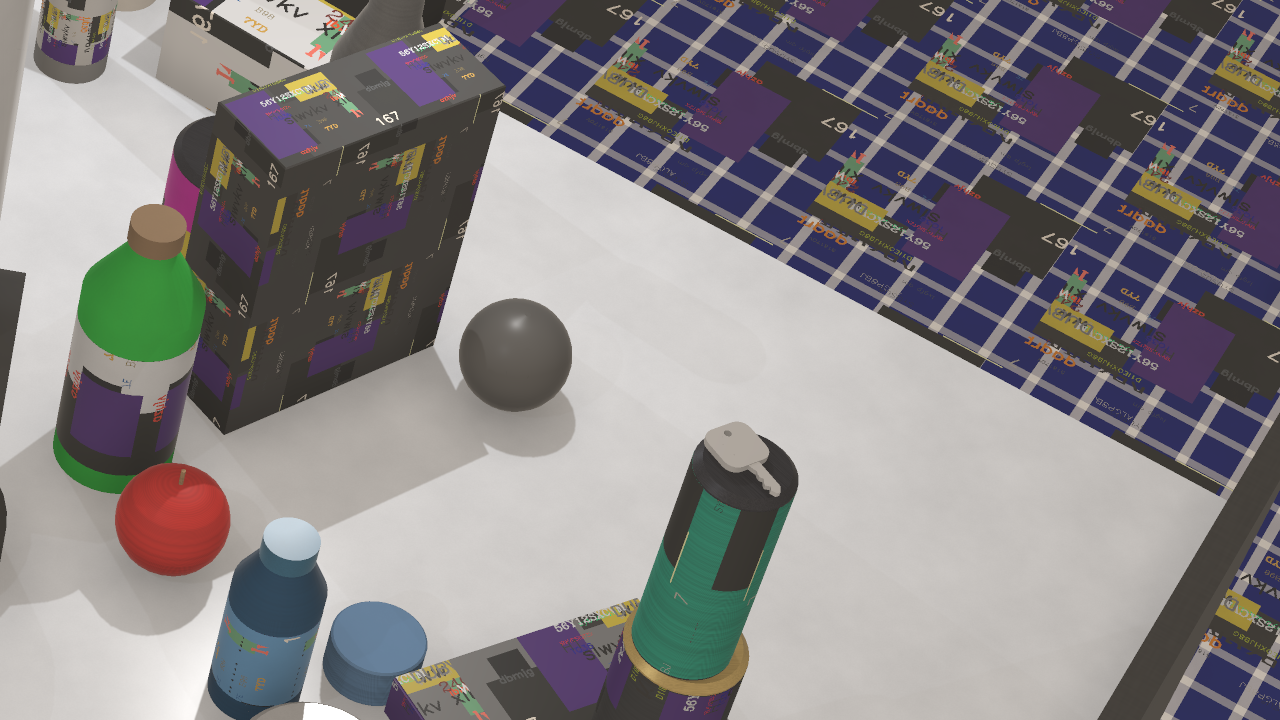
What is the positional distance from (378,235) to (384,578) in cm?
19.3

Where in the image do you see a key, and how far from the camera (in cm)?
(741, 452), 175.4 cm

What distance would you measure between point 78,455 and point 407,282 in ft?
0.72

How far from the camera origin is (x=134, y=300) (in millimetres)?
1944

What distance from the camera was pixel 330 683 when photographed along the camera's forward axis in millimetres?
1969

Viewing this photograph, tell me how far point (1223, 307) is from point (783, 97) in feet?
1.63

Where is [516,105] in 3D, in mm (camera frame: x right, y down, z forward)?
(-123, -254, 3635)

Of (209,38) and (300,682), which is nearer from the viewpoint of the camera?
(300,682)

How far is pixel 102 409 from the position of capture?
1.99 metres

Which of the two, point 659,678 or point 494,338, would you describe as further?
point 494,338

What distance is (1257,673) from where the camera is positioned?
10.865 ft

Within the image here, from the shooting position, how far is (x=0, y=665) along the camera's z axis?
75.80 inches

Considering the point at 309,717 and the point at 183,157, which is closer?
the point at 309,717

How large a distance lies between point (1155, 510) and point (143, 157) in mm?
657

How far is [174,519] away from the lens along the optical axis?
1.96 meters

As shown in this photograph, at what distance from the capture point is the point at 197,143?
2.09 metres

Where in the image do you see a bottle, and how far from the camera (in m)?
(269,622), 1.883 m

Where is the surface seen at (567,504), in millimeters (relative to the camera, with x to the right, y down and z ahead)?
(-42, 84, 2111)

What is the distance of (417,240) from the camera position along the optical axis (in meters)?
2.08
